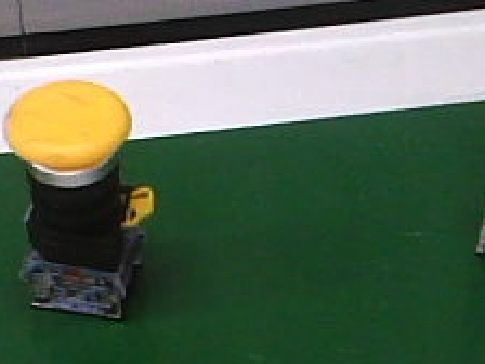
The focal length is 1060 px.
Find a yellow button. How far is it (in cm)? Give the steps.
Location: (70, 124)
Endpoints: (7, 126), (130, 126)
Size in pixels = 130 - 7 = 123 px
Actual size ~ 3.6 cm
Distance = focal length * actual size / size in pixels = 1060 * 3.6 / 123 = 31.0 cm
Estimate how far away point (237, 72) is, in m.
0.57
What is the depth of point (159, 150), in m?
0.42
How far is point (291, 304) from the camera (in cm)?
36.2
